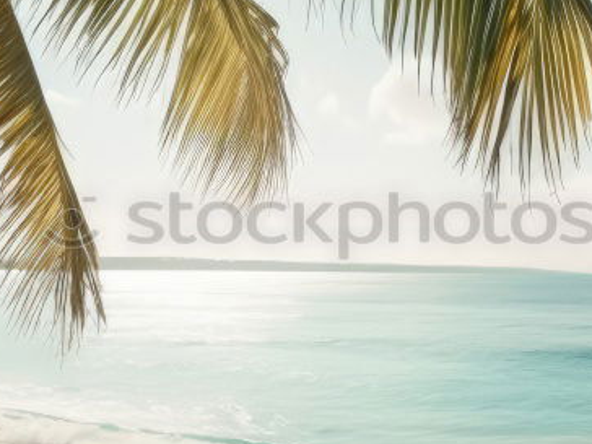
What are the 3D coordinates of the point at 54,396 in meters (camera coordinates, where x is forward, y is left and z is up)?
(15.37, 5.00, -3.62)

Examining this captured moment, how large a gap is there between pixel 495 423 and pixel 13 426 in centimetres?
893

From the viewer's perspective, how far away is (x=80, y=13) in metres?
3.37

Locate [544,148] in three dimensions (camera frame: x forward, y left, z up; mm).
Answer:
(2525, -870, 256)

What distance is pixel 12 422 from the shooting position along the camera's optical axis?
11.0 metres

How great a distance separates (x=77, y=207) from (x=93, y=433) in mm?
7693

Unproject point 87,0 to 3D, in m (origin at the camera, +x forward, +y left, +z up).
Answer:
(3.38, 0.95, 1.01)

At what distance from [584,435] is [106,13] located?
12942 millimetres

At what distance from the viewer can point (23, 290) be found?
3.61m

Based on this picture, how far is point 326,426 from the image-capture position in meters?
13.6

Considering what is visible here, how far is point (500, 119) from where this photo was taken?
246cm

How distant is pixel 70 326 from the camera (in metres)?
3.59

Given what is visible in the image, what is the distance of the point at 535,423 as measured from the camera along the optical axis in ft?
47.6

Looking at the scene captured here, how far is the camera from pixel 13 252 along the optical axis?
358 cm

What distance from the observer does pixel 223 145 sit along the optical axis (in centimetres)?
433
